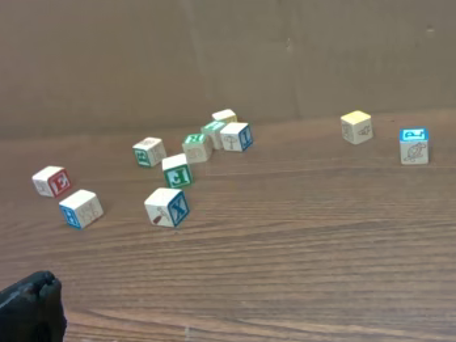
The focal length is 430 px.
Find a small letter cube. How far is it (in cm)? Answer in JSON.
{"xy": [81, 207], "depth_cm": 47.6}
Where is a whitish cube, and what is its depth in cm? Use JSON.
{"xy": [358, 133], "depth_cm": 54.2}
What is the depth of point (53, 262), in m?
0.43
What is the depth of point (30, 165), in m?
0.68
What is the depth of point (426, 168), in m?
0.47
